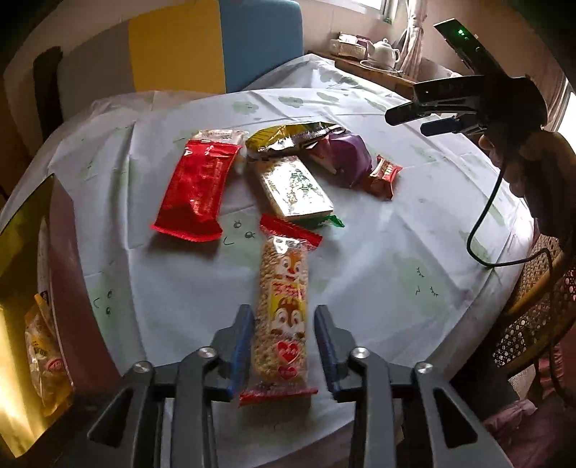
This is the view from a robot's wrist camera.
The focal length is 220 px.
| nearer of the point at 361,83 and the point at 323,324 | the point at 323,324 |
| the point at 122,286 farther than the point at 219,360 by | 7.0 centimeters |
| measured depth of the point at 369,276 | 16.7 centimeters |
